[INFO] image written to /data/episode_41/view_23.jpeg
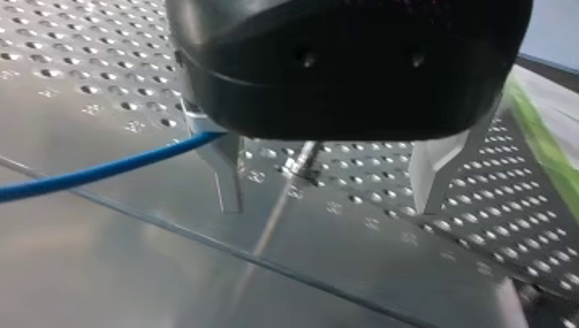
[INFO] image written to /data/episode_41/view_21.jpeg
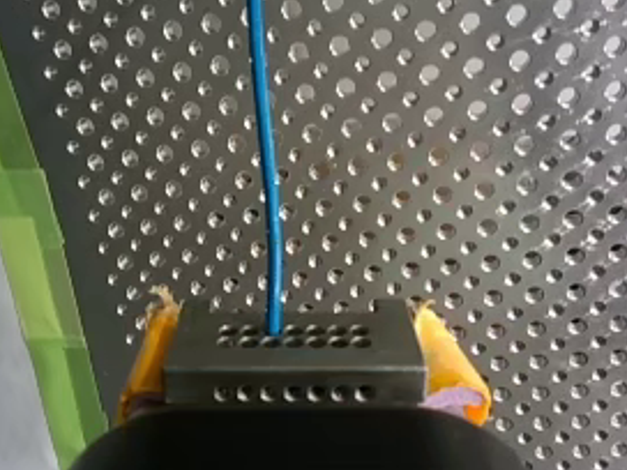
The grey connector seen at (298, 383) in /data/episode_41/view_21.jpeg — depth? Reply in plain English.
In camera coordinates, the grey connector seen at (298, 383) in /data/episode_41/view_21.jpeg has a depth of 103 mm.
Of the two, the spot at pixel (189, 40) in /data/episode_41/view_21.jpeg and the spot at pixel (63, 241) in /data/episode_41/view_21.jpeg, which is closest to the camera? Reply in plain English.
Of the spot at pixel (189, 40) in /data/episode_41/view_21.jpeg and the spot at pixel (63, 241) in /data/episode_41/view_21.jpeg, the camera is closer to the spot at pixel (189, 40) in /data/episode_41/view_21.jpeg.
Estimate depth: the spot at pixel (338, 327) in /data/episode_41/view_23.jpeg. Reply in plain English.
The spot at pixel (338, 327) in /data/episode_41/view_23.jpeg has a depth from the camera of 170 mm.
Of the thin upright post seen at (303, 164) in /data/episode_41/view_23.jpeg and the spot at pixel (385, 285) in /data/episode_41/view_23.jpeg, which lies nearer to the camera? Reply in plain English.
Measured from the camera, the closer of the thin upright post seen at (303, 164) in /data/episode_41/view_23.jpeg and the spot at pixel (385, 285) in /data/episode_41/view_23.jpeg is the spot at pixel (385, 285) in /data/episode_41/view_23.jpeg.
